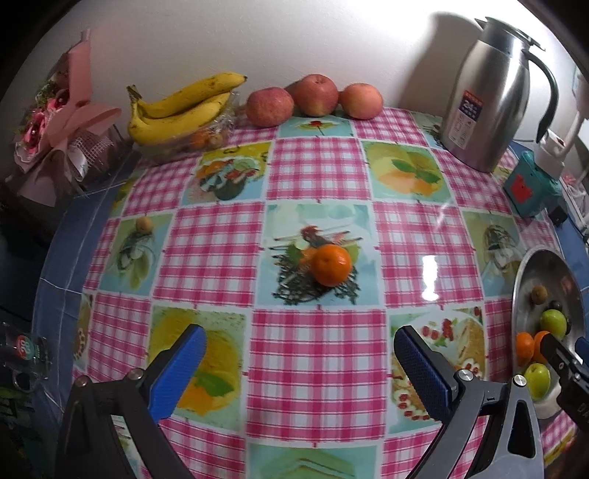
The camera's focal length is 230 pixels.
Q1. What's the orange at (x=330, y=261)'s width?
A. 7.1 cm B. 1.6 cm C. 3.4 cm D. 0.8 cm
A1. C.

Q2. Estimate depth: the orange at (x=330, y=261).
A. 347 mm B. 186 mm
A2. B.

